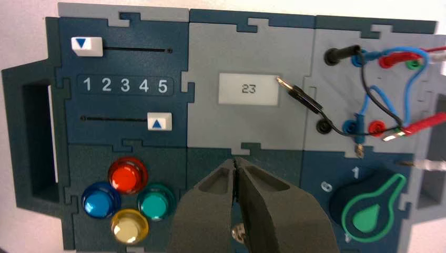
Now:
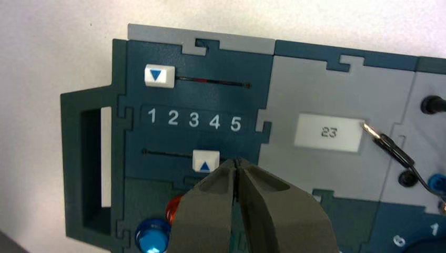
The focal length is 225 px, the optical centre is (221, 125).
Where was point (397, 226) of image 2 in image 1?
[323, 172]
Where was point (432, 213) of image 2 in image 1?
[351, 157]
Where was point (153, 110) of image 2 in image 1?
[88, 79]
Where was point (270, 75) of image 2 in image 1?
[188, 40]
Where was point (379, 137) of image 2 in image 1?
[293, 89]
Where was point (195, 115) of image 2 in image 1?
[126, 81]
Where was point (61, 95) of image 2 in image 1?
[2, 70]
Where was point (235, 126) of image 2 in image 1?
[163, 88]
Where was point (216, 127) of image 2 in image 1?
[145, 90]
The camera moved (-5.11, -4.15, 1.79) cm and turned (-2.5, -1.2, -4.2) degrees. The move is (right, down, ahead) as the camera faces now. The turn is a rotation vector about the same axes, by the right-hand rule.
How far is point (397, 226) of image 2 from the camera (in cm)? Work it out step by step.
Same point in image 1: (323, 172)
Lens distortion: small
With the camera's turn undone = (323, 172) rotated by (2.5, 1.2, 4.2) degrees = (324, 170)
Disparity in x = 324 - 397 = -73 px
Pixels from centre = 324 - 221 = 103 px
Depth = (focal length * move right - pixels from centre * move ahead) / disparity = (225 * (-5.11) - 103 * 1.79) / (-73) = (-1149.75 - 184.37) / (-73) = -1334.12 / (-73) = 18.3 cm
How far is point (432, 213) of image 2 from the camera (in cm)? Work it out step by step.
Same point in image 1: (351, 157)
Lens distortion: small
With the camera's turn undone = (351, 157) rotated by (2.5, 1.2, 4.2) degrees = (354, 157)
Disparity in x = 354 - 432 = -78 px
Pixels from centre = 354 - 221 = 133 px
Depth = (focal length * move right - pixels from centre * move ahead) / disparity = (225 * (-5.11) - 133 * 1.79) / (-78) = (-1149.75 - 238.07) / (-78) = -1387.82 / (-78) = 17.8 cm
